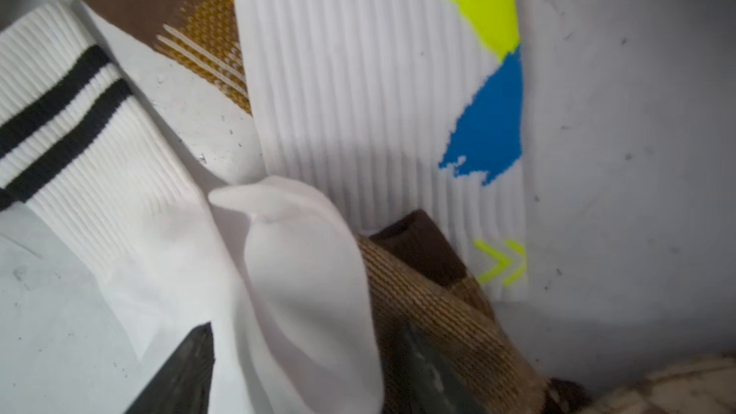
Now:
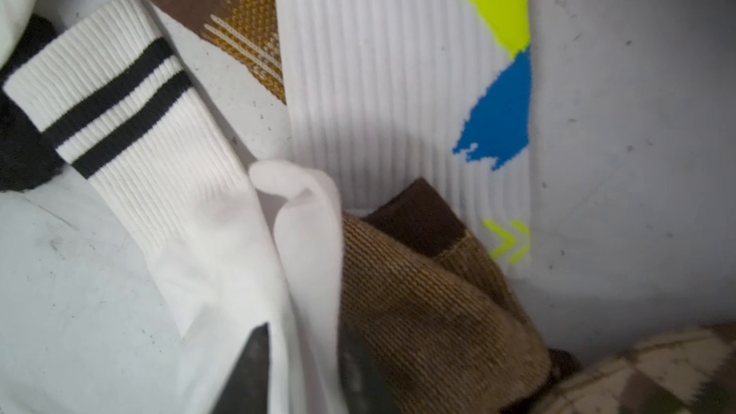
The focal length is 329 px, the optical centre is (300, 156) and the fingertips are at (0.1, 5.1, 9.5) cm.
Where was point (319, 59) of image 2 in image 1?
[286, 70]
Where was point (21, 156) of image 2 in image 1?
out of view
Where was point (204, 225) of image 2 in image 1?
[154, 242]
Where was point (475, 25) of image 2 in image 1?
[457, 26]
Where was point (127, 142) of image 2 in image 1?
[67, 159]
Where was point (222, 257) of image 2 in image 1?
[175, 274]
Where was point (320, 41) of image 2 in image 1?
[286, 50]
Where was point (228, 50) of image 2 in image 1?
[185, 63]
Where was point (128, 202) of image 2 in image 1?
[73, 224]
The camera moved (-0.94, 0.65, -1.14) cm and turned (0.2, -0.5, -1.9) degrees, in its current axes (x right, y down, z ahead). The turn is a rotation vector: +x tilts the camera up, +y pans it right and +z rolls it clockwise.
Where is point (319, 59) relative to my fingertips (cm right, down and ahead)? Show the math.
Match in image 1: (286, 70)
Lens distortion: small
With the camera's turn undone = (286, 70) rotated by (-0.2, 0.5, 1.9) degrees = (292, 71)
Shift in x = 292 − 319 = -27 px
Pixels from centre = 292 − 300 = -8 px
Depth = (focal length × move right − pixels from centre × move ahead) / shift = (329 × (-0.94) − (-8) × (-1.14)) / (-27) = (-309.26 − 9.12) / (-27) = -318.38 / (-27) = 11.8 cm
Right of the camera ≈ 0.7 cm
Down from the camera ≈ -3.2 cm
From the fingertips = (right, down, depth) − fingertips = (0.7, -3.2, 11.8) − (0.1, 5.1, 9.5) = (0.6, -8.3, 2.3) cm
Between the fingers? no
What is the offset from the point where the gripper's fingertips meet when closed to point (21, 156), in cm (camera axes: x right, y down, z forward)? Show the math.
Match in image 1: out of view, so can't triangulate
Estimated depth ≈ 16.0 cm
Right of the camera = (x − centre x) × depth / focal length = (21 − 300) × 16.0 / 329 = -13.6 cm
Down from the camera = (y − centre y) × depth / focal length = (156 − 156) × 16.0 / 329 = 0.0 cm
From the fingertips = (right, down, depth) − fingertips = (-13.6, 0.0, 16.0) − (0.1, 5.1, 9.5) = (-13.7, -5.1, 6.5) cm
Between the fingers? no
